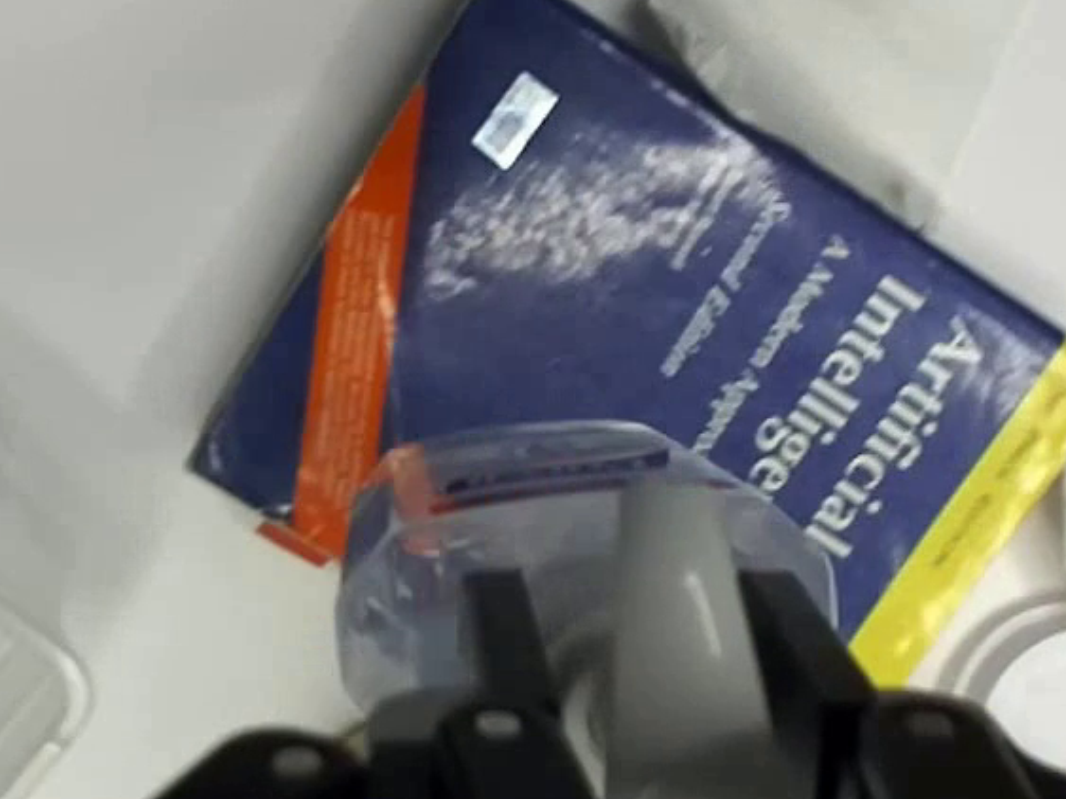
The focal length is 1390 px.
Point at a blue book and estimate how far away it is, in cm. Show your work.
Location: (595, 260)
Edges: (338, 216), (952, 613)
Size in pixels = sqrt((952 - 338)**2 + (613 - 216)**2) = 731 px
Real size ~ 24.1 cm
Distance from the camera = focal length * real size / size in pixels = 1390 * 24.1 / 731 = 45.8 cm
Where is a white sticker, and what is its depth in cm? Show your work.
Location: (527, 105)
Edges: (488, 157), (541, 83)
Size in pixels = sqrt((541 - 488)**2 + (157 - 83)**2) = 91 px
Real size ~ 2.7 cm
Distance from the camera = focal length * real size / size in pixels = 1390 * 2.7 / 91 = 41.2 cm
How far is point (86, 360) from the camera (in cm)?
47.8
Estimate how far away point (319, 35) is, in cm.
45.9
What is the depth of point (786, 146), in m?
0.424
